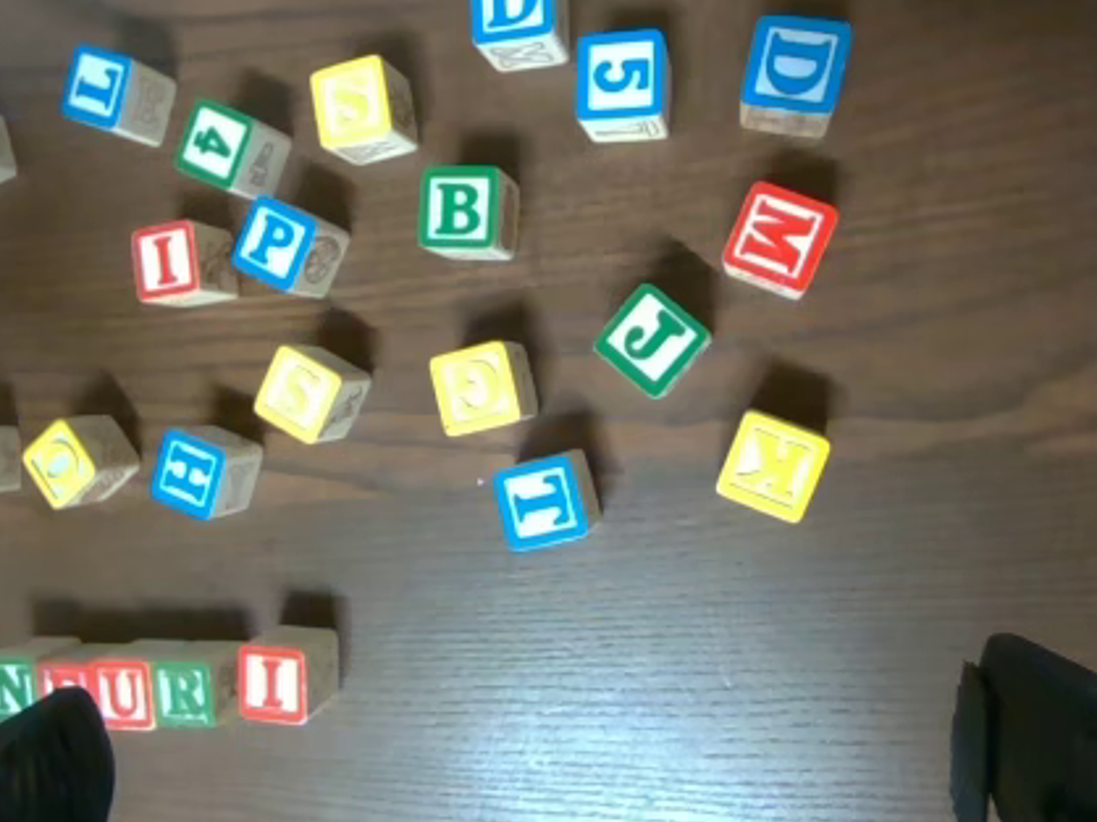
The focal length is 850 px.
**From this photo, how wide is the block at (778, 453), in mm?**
30

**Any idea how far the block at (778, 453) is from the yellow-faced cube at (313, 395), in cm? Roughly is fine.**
18

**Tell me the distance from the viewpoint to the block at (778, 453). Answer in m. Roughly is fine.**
0.29

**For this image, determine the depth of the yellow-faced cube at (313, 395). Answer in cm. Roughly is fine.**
34

